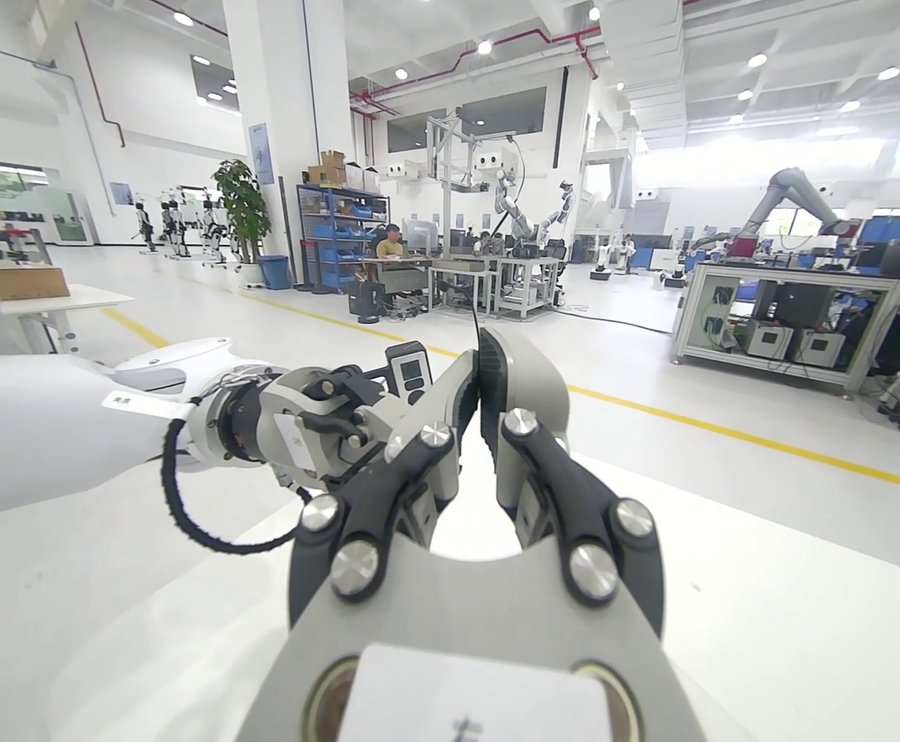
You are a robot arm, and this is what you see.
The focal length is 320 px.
Q: Give a pixel on a white table, and its distance along the optical axis in feet.
A: x=759, y=632, 1.1 ft
Q: With the gripper opened to 4.2 ft, will the potted plant fit between the fingers? Answer yes or no.
A: yes
